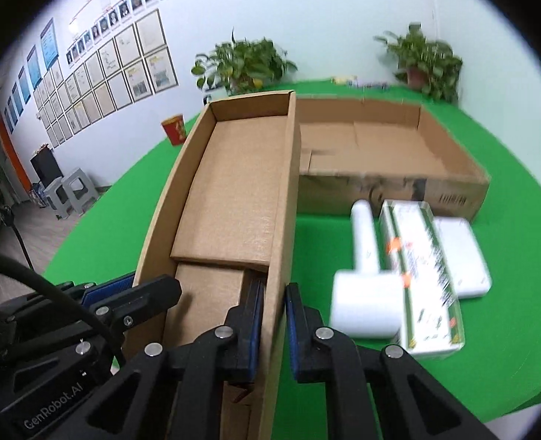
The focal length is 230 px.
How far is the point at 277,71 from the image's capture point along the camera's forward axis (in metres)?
1.028

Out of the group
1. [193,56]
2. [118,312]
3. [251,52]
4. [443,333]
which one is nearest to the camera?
[118,312]

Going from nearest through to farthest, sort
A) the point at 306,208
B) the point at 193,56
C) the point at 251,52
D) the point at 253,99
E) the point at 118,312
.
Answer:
the point at 118,312 < the point at 253,99 < the point at 306,208 < the point at 251,52 < the point at 193,56

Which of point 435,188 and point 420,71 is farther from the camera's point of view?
point 420,71

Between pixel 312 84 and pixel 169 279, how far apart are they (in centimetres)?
118.9

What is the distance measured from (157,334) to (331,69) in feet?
4.376

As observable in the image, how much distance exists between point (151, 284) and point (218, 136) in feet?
0.459

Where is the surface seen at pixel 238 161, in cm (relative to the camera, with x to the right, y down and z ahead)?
(-2.5, -4.5, 17.2)

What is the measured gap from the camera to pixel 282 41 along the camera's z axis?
0.962m

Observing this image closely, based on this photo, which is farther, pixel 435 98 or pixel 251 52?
pixel 251 52

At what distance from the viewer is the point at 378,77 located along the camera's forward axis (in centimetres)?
97.2

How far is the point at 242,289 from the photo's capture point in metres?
0.129

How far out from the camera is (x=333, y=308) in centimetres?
15.5

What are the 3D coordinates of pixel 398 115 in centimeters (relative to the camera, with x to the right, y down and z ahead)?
(30.7, -25.7, 44.9)

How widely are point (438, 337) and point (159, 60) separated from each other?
1788 millimetres

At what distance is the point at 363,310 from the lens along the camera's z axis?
148 millimetres

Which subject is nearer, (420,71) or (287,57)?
(420,71)

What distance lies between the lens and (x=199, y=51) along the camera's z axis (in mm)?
1072

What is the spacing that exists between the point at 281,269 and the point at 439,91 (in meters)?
1.073

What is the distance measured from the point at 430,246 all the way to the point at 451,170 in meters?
0.207

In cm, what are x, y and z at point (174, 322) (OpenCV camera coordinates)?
(-6.3, 6.6, 12.9)

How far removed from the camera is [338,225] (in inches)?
10.81

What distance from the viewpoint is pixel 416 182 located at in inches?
8.35
